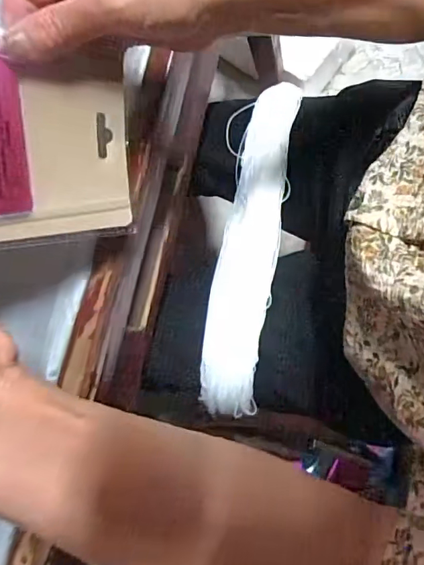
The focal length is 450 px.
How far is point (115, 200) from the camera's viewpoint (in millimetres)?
302

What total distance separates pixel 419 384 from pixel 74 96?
0.894 ft

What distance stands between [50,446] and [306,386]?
0.924ft

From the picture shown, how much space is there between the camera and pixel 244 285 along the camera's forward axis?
50.2cm

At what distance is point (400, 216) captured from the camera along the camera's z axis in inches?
12.15

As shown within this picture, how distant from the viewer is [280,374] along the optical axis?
47.8cm

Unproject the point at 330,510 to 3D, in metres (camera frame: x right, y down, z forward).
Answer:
(0.072, 0.126, 0.275)

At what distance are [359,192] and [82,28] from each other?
0.724 ft

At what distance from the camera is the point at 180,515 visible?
0.255 metres

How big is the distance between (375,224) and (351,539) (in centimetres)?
19.3

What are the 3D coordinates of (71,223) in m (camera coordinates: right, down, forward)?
(-0.080, -0.040, 0.296)

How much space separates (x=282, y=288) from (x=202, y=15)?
1.001 feet

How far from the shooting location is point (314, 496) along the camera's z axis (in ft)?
0.927

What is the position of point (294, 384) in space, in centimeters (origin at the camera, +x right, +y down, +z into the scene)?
(8.8, 9.7, 47.1)

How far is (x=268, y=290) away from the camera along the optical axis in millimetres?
491

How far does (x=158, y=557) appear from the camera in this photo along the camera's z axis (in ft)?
0.814

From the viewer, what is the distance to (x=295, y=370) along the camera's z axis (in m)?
0.472
